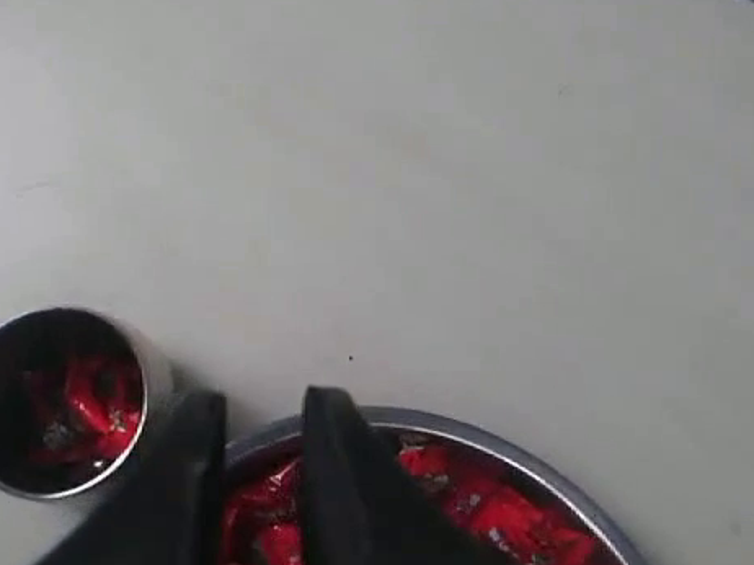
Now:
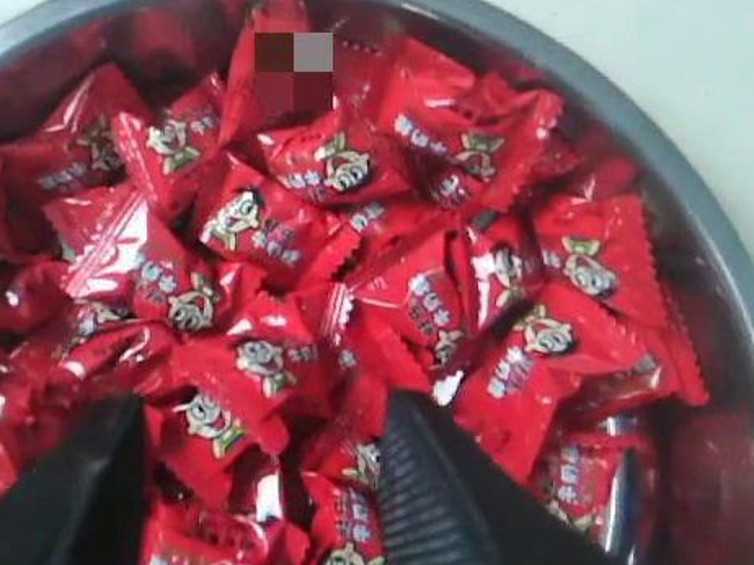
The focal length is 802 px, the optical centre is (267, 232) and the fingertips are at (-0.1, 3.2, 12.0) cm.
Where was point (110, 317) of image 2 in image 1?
out of view
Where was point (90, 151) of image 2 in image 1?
[290, 502]
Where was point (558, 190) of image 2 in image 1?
out of view
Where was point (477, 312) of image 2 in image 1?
out of view
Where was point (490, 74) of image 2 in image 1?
[551, 514]
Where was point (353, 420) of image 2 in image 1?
out of view
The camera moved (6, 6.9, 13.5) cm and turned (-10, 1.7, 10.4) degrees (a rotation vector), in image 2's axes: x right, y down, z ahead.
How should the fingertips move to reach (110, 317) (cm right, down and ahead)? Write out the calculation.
Match in image 1: out of view, so can't triangulate
Depth by eye ~ 19.6 cm
Right of the camera = (x - centre x) * depth / focal length = (110 - 267) * 19.6 / 802 = -3.8 cm
Down from the camera = (y - centre y) * depth / focal length = (317 - 232) * 19.6 / 802 = 2.1 cm
Offset = (right, down, depth) - fingertips = (-3.8, 2.1, 19.6) - (-0.1, 3.2, 12.0) = (-3.7, -1.1, 7.6) cm
Between the fingers? no
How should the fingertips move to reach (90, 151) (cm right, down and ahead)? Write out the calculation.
Match in image 1: (290, 502)
Lens distortion: small
Without the rotation = (290, 502) rotated by (10, -1.7, -10.4) degrees = (300, 348)
Disparity in x = 300 - 90 = 210 px
Pixels from centre = 300 - 267 = 33 px
Depth = (focal length * move right - pixels from centre * move ahead) / disparity = (802 * 6 - 33 * 13.5) / 210 = (4812 - 445.5) / 210 = 4366.5 / 210 = 20.8 cm
Right of the camera = (x - centre x) * depth / focal length = (90 - 267) * 20.8 / 802 = -4.6 cm
Down from the camera = (y - centre y) * depth / focal length = (151 - 232) * 20.8 / 802 = -2.1 cm
Offset = (right, down, depth) - fingertips = (-4.6, -2.1, 20.8) - (-0.1, 3.2, 12.0) = (-4.5, -5.3, 8.8) cm
Between the fingers? no
